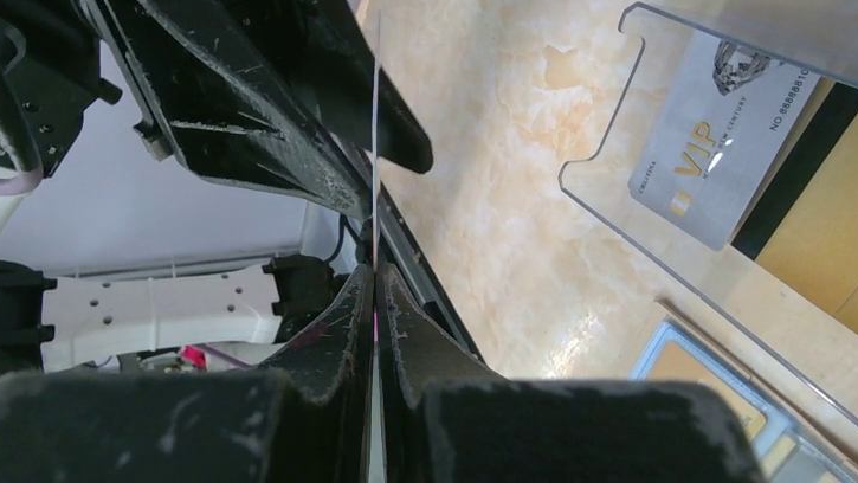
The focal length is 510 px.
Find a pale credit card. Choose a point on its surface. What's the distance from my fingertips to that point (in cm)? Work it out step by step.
Where the fingertips would meet: pixel (377, 273), depth ≈ 14.9 cm
Pale credit card: pixel (740, 92), depth ≈ 21.4 cm
Ahead = object depth − fingertip depth = 21.4 − 14.9 = 6.5 cm
Right of the fingertips ≈ 15.2 cm
Down from the fingertips ≈ -6.7 cm
Distance = √(ahead² + right² + down²) = √(6.5² + 15.2² + (-6.7)²) = 17.8 cm
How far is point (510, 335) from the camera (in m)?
0.41
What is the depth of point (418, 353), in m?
0.08
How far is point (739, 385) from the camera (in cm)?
24.4
